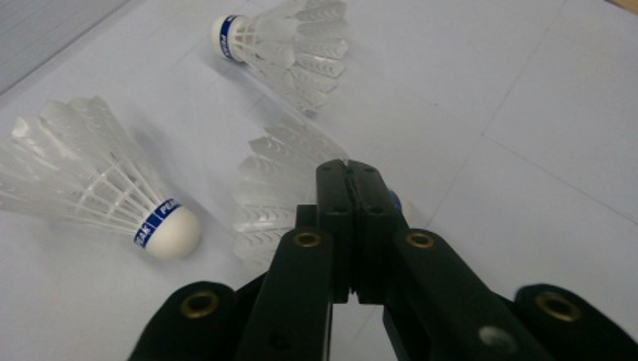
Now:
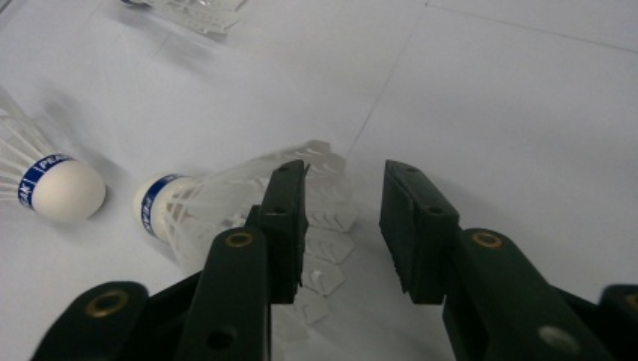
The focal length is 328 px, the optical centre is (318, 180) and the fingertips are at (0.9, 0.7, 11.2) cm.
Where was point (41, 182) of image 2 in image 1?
[160, 227]
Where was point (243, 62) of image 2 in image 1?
[329, 142]
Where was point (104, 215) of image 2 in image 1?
[195, 256]
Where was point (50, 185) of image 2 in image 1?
[167, 230]
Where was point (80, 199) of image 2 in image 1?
[184, 242]
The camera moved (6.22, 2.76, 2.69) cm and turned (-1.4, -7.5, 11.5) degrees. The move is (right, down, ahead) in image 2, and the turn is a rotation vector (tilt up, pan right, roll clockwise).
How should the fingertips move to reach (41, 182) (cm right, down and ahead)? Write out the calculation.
In image 1: (160, 227)
Lens distortion: small
Corrected for the turn = (160, 227) rotated by (1.4, 7.5, -11.5) degrees = (221, 242)
Shift in x = 221 - 41 = 180 px
Pixels from centre = 221 - 318 = -97 px
Depth = (focal length · move right - pixels from centre · move ahead) / shift = (328 · 6.22 - (-97) · 2.69) / 180 = (2040.16 - (-260.93)) / 180 = 2301.09 / 180 = 12.8 cm
Right of the camera = (x - centre x) · depth / focal length = (41 - 318) · 12.8 / 328 = -10.8 cm
Down from the camera = (y - centre y) · depth / focal length = (182 - 180) · 12.8 / 328 = 0.1 cm
Offset = (right, down, depth) - fingertips = (-10.8, 0.1, 12.8) - (0.9, 0.7, 11.2) = (-11.7, -0.6, 1.6) cm
Between the fingers? no
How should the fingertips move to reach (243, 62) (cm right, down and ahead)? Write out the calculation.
In image 1: (329, 142)
Lens distortion: small
Corrected for the turn = (329, 142) rotated by (1.4, 7.5, -11.5) degrees = (363, 128)
Shift in x = 363 - 243 = 120 px
Pixels from centre = 363 - 318 = 45 px
Depth = (focal length · move right - pixels from centre · move ahead) / shift = (328 · 6.22 - 45 · 2.69) / 120 = (2040.16 - 121.05) / 120 = 1919.11 / 120 = 16.0 cm
Right of the camera = (x - centre x) · depth / focal length = (243 - 318) · 16.0 / 328 = -3.7 cm
Down from the camera = (y - centre y) · depth / focal length = (62 - 180) · 16.0 / 328 = -5.8 cm
Offset = (right, down, depth) - fingertips = (-3.7, -5.8, 16.0) - (0.9, 0.7, 11.2) = (-4.6, -6.5, 4.8) cm
Between the fingers? no
